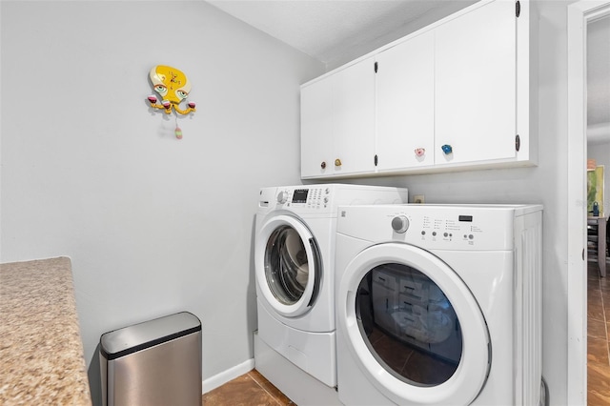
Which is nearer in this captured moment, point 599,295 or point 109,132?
point 109,132

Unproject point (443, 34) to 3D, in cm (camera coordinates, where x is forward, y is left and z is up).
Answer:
(143, -73, 88)

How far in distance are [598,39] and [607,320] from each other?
2.11 meters

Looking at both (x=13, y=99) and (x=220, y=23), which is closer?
(x=13, y=99)

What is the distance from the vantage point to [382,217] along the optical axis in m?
1.15

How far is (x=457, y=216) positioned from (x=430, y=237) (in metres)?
0.12

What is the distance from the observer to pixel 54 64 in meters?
1.27

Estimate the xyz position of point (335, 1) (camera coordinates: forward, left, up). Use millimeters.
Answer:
(1727, -190, 1274)

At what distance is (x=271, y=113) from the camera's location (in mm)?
2109

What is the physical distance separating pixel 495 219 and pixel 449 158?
64 cm

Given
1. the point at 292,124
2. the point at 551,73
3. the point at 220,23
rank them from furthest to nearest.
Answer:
the point at 292,124 > the point at 220,23 > the point at 551,73

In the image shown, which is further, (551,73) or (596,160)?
(596,160)

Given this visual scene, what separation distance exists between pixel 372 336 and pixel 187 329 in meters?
0.95

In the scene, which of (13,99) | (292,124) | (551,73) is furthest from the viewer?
(292,124)

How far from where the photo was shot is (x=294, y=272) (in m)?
1.74

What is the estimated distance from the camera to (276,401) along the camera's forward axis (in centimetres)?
168

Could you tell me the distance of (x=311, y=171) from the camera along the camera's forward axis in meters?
2.20

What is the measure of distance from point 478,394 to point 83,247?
1.78 metres

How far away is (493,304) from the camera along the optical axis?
2.93 ft

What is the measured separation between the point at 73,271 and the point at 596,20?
2.88 metres

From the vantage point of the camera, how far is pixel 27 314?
0.61 metres

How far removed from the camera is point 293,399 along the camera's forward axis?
1.65 metres

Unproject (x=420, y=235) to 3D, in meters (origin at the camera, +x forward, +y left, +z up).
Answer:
(1.04, -0.44, -0.13)
